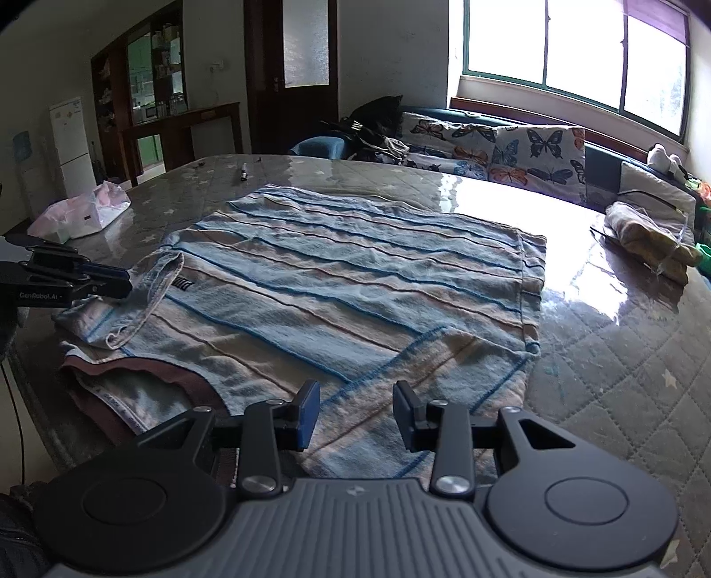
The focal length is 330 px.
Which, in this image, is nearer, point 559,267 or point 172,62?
point 559,267

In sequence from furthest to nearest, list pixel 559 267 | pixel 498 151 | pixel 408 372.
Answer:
pixel 498 151
pixel 559 267
pixel 408 372

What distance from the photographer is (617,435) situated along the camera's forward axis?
156mm

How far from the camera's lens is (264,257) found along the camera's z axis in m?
0.33

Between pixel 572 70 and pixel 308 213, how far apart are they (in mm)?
2844

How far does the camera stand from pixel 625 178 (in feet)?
4.37

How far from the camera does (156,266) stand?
11.21 inches

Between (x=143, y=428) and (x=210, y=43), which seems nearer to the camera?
(x=143, y=428)

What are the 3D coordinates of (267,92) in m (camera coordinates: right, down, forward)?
(-0.767, -1.884, 2.373)

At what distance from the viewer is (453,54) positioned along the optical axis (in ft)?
5.56

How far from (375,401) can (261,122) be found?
2951 mm

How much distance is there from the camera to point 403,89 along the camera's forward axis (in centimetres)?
182.1

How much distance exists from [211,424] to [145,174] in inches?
180.65

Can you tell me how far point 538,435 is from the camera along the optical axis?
73 millimetres

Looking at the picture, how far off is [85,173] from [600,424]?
487.8cm

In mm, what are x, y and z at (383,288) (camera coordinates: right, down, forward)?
(23, -16, 276)

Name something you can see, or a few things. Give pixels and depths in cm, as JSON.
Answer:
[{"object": "quilted table", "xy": [622, 355], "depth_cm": 21.2}]

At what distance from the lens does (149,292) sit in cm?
26.4
